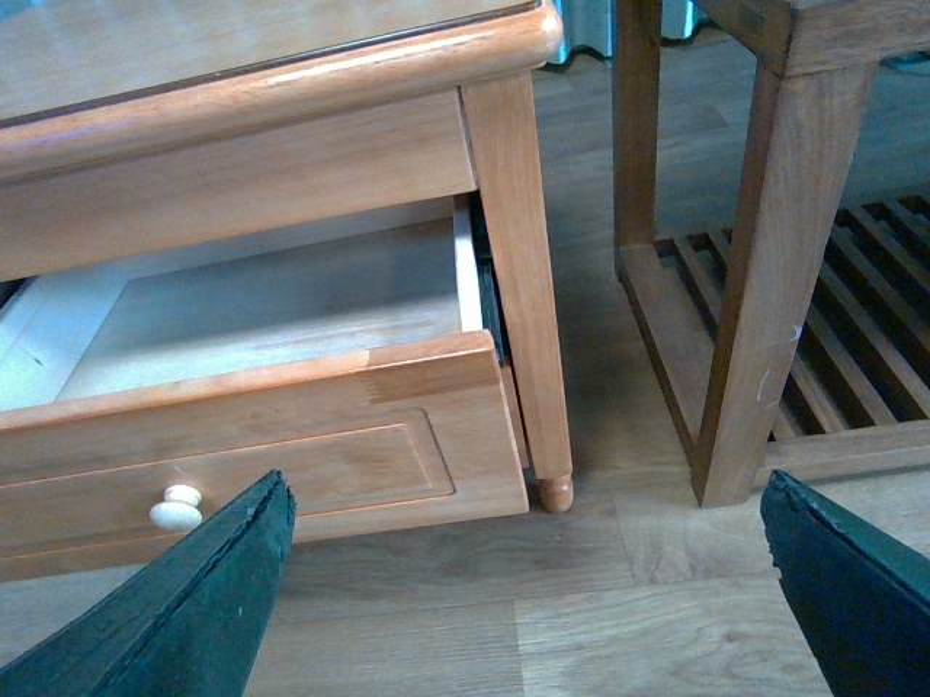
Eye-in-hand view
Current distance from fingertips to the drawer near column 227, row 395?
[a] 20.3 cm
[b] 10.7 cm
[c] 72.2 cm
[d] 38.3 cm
a
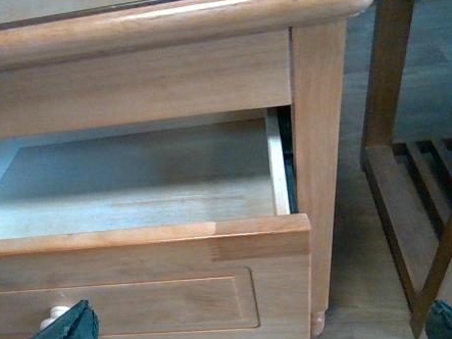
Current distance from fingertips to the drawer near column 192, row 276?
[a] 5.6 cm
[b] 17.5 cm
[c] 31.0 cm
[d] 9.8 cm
b
